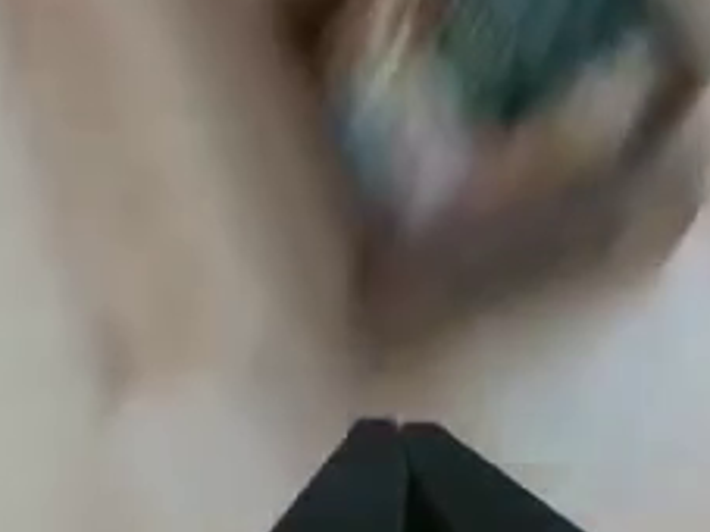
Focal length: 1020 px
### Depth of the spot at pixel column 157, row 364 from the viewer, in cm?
Roughly 25.6 centimetres from the viewpoint.

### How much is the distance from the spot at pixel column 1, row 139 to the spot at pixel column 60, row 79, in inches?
Close to 0.9 inches.

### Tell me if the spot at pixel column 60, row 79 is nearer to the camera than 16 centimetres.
no

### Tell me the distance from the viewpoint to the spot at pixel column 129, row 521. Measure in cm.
24.5 centimetres from the camera.

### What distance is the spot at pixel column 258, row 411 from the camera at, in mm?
Close to 249 millimetres.

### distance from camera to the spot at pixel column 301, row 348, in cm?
Close to 25.3 centimetres.

